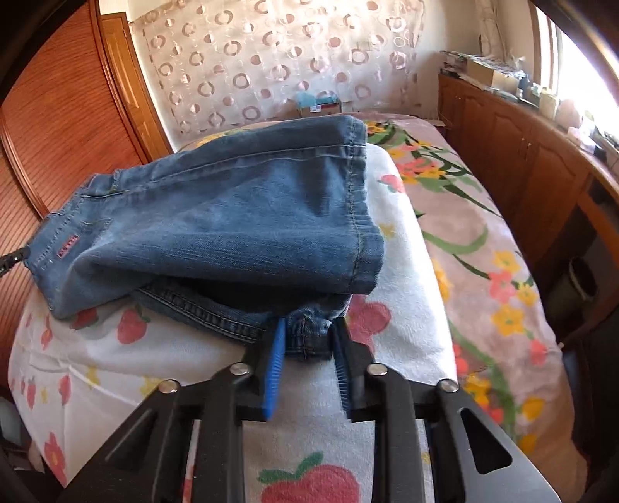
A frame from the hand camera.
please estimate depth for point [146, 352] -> 136 mm
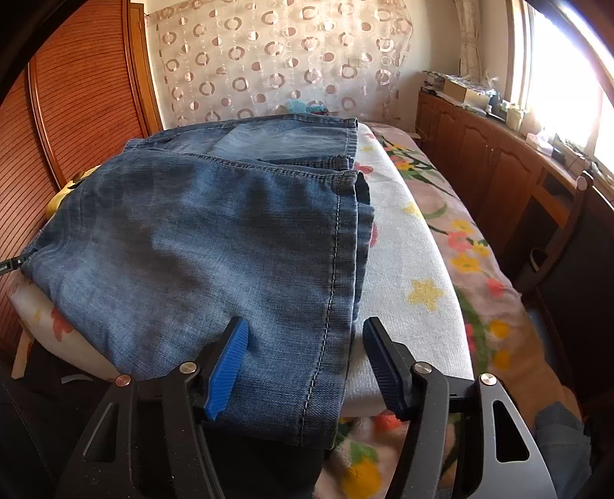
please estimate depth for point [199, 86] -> 1550 mm
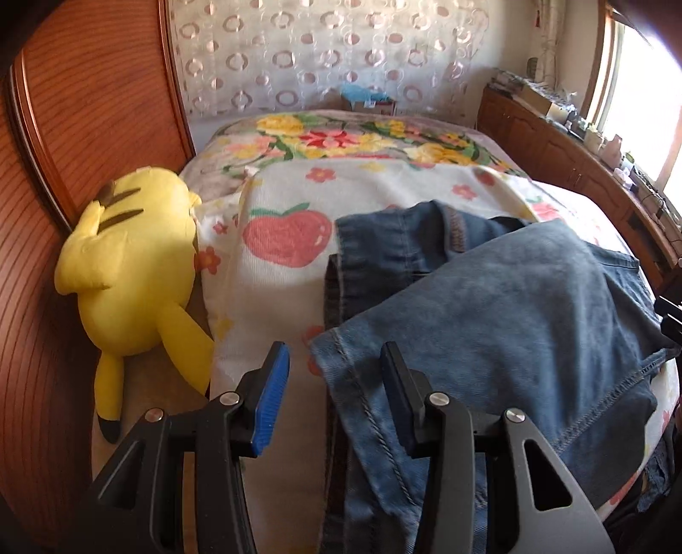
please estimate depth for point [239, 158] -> 753 mm
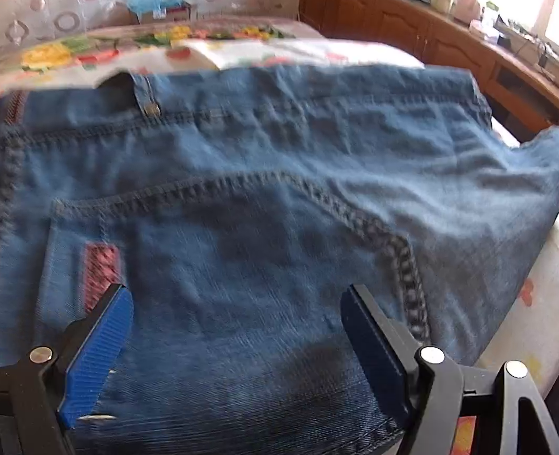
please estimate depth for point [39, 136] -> 149 mm
